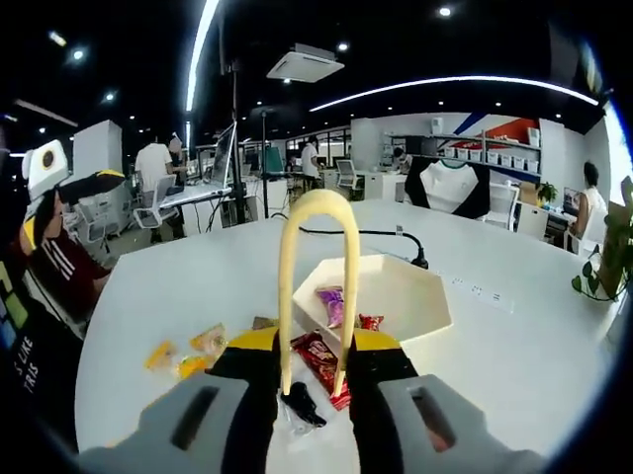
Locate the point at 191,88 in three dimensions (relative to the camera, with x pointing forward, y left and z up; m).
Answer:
(2.603, 2.251, 2.711)

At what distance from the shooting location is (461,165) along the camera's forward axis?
31.21 inches

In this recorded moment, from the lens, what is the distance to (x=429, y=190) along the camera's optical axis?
2.980 feet

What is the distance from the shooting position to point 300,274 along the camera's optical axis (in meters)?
0.364

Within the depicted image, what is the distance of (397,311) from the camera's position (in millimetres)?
248

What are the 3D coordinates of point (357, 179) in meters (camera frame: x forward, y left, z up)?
(3.630, -0.798, 1.021)

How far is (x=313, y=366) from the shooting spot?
17.2 cm

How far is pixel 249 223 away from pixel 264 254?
0.271m

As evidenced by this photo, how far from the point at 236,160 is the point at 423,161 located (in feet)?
3.042

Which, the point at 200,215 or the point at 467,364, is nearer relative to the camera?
the point at 467,364

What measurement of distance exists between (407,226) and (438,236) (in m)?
0.113

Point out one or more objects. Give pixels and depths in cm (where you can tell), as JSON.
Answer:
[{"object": "plug", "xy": [415, 262]}, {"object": "red packet", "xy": [321, 360], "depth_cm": 17.4}, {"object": "white round table", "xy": [514, 375]}, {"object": "beige hexagonal container", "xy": [415, 296], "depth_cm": 26.9}, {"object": "purple packet", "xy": [331, 304], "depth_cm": 24.6}]

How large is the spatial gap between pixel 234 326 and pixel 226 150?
2.082ft

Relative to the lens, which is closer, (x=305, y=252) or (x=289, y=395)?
(x=289, y=395)

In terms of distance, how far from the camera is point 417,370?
158 millimetres

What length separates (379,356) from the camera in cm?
7.2

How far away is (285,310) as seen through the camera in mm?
73

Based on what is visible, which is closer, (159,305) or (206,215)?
(159,305)
